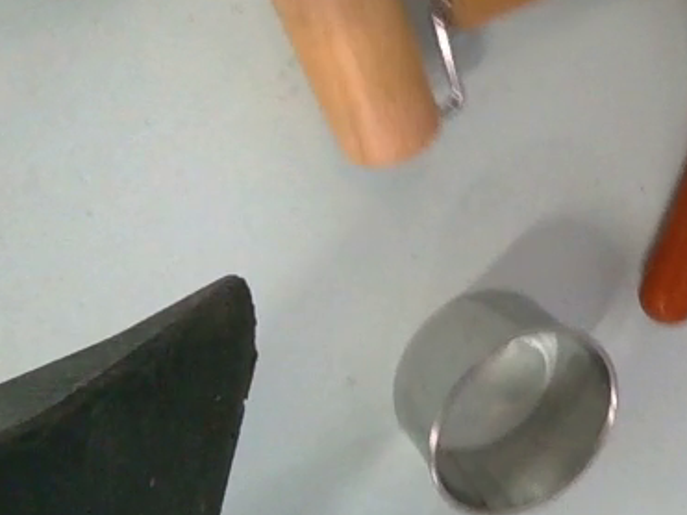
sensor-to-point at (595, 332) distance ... 29.8 cm
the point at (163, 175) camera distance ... 22.2 cm
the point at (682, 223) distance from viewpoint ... 27.7 cm
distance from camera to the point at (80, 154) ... 21.3 cm
